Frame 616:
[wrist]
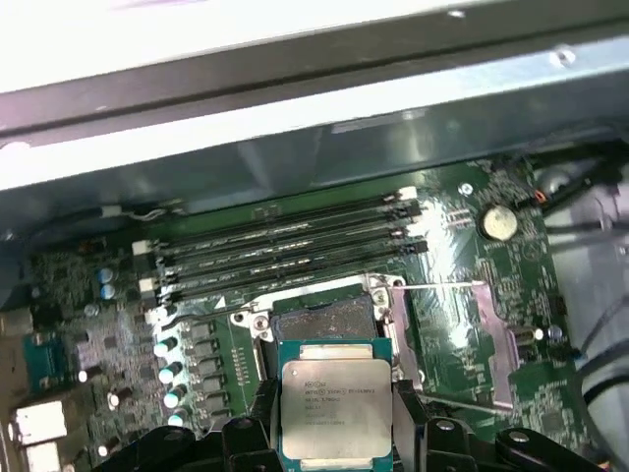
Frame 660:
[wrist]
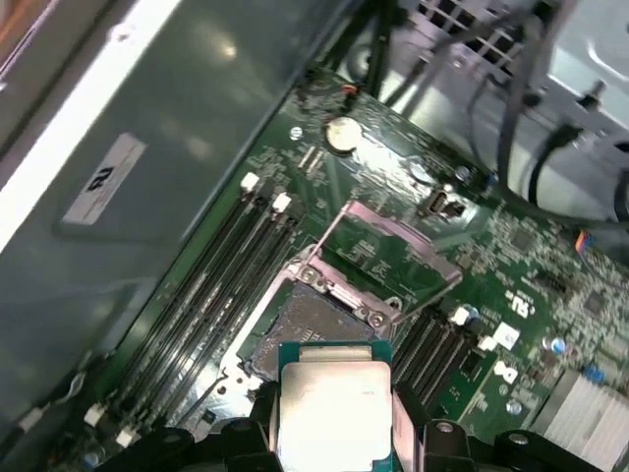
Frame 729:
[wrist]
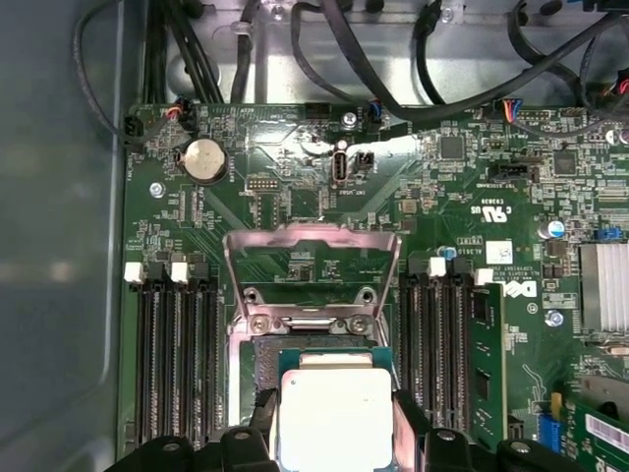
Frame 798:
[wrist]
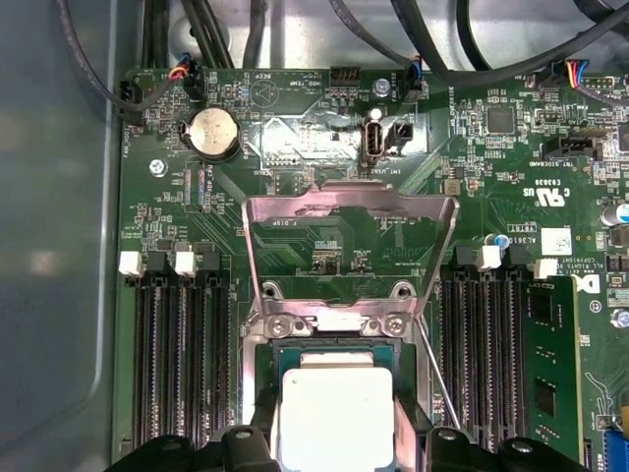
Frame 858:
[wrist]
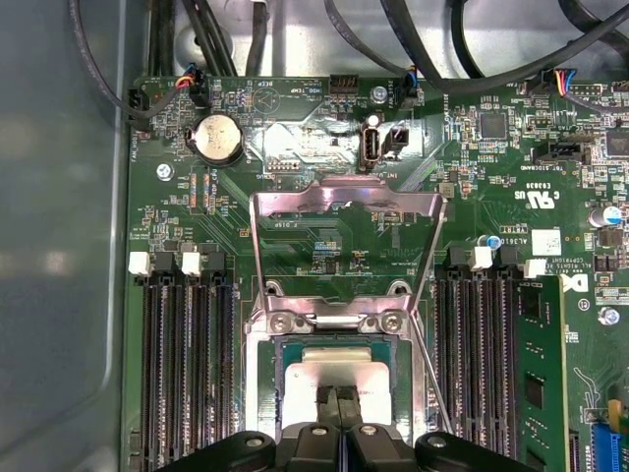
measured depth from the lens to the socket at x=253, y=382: 6.5 in
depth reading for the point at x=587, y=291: 6.8 in
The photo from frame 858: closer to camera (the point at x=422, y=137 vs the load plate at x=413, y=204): the load plate at x=413, y=204
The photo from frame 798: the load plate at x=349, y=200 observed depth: 6.3 in
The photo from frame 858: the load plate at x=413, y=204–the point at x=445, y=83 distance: 2.7 in
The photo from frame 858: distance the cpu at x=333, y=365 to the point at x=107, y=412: 3.7 in
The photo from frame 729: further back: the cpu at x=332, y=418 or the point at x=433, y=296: the point at x=433, y=296
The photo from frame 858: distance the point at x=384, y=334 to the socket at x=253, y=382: 2.3 in
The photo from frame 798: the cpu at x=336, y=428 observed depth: 5.7 in
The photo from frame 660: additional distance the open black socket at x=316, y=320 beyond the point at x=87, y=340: 1.4 in
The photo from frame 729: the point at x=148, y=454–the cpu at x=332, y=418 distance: 2.8 in
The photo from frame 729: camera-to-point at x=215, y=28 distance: 8.6 in
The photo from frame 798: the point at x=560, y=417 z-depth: 5.4 in
